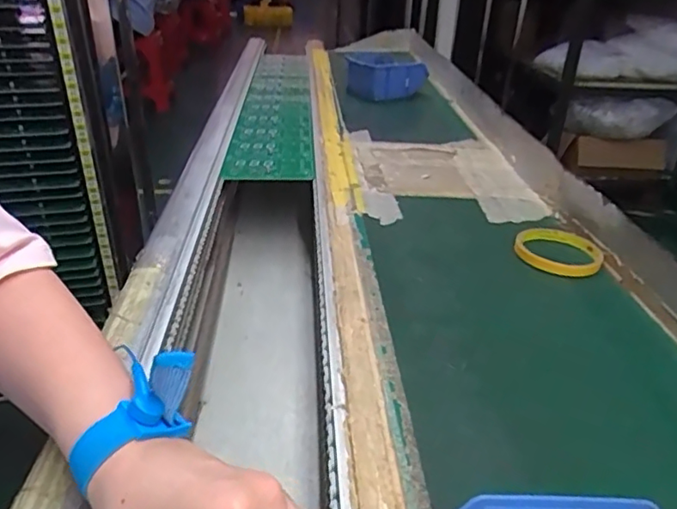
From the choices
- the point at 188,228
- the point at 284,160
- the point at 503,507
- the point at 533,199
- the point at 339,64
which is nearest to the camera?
the point at 503,507

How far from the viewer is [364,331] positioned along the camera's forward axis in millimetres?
445

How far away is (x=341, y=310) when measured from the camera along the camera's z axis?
0.475m

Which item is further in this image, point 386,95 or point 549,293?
point 386,95

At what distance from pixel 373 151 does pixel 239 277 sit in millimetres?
301

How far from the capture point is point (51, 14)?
763mm

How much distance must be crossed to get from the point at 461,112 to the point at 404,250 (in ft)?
2.194

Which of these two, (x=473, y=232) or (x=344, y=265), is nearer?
(x=344, y=265)

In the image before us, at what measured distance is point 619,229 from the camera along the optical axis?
55.8 centimetres

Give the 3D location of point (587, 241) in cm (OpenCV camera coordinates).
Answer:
(26.4, -1.4, 60.3)

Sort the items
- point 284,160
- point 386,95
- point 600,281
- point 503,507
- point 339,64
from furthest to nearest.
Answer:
point 339,64 > point 386,95 > point 284,160 > point 600,281 > point 503,507

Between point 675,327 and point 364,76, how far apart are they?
0.884 m

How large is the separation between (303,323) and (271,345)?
4.7 centimetres

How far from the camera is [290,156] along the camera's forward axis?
87.8 centimetres

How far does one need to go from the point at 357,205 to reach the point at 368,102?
54.4 centimetres

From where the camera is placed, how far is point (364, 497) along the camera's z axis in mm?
311

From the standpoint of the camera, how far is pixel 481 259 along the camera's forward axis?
0.575 metres

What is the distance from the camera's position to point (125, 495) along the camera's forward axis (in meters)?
0.240

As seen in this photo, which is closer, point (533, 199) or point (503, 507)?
point (503, 507)

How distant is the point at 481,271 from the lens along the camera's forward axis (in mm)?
548

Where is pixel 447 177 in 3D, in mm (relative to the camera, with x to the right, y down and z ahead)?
(154, -109, 802)

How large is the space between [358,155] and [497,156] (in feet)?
0.726

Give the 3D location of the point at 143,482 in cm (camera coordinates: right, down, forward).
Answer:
(-8.3, 9.7, 24.2)
